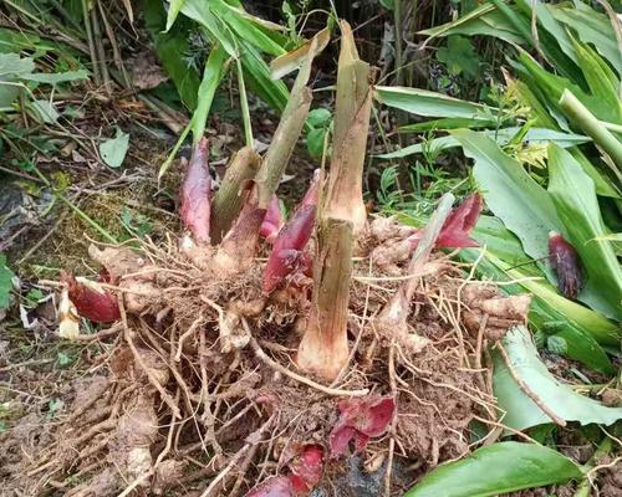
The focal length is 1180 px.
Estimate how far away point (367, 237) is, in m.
1.29
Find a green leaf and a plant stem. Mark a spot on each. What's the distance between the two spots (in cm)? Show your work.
Green leaf: pixel (500, 139), depth ≈ 157.0 cm
Plant stem: pixel (350, 136), depth ≈ 115.5 cm
Difference across the image ≈ 21.7 cm
Depth difference = 157.0 - 115.5 = 41.5 cm
Total distance = sqrt(difference across the image^2 + depth difference^2) = sqrt(21.7^2 + 41.5^2) = 46.8 cm
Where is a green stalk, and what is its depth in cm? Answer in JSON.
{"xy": [287, 128], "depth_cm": 122.1}
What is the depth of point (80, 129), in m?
1.71
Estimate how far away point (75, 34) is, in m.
1.77
